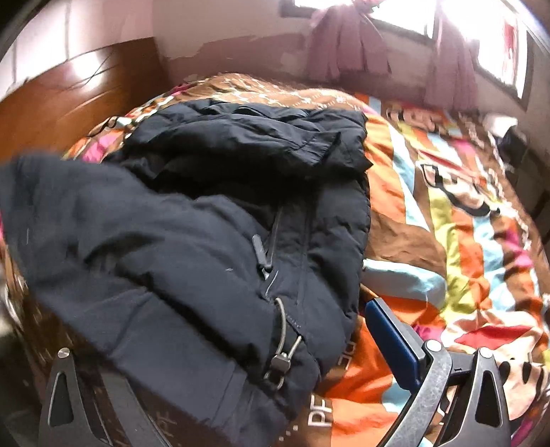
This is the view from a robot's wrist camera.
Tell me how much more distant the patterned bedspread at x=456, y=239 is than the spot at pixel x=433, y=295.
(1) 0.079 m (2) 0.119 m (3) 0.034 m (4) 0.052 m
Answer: (2) 0.119 m
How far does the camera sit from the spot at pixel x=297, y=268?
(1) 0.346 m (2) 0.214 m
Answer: (2) 0.214 m
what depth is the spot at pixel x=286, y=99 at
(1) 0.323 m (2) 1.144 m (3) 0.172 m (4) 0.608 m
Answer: (4) 0.608 m
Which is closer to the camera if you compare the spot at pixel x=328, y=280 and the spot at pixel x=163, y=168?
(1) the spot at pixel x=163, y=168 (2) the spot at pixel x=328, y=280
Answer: (2) the spot at pixel x=328, y=280
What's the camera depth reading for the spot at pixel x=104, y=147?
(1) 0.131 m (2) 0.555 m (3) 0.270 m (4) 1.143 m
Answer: (2) 0.555 m
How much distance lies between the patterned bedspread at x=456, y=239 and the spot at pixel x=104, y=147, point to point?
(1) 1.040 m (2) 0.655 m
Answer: (1) 1.040 m
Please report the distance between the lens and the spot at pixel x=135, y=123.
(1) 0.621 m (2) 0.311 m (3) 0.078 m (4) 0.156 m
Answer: (1) 0.621 m
